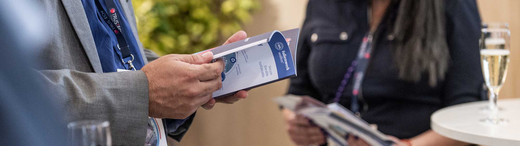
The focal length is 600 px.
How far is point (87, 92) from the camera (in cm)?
93.3
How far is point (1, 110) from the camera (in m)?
0.632
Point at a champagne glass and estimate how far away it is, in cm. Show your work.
Pixel: (494, 63)
Opposite edges: (493, 123), (495, 23)
Size in the image = √((495 - 493)² + (123 - 23)²) = 100 px
True size ≈ 21.0 cm
Depth = focal length · true size / size in the image = 600 · 21.0 / 100 = 126.0 cm
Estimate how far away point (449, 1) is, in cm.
172.4
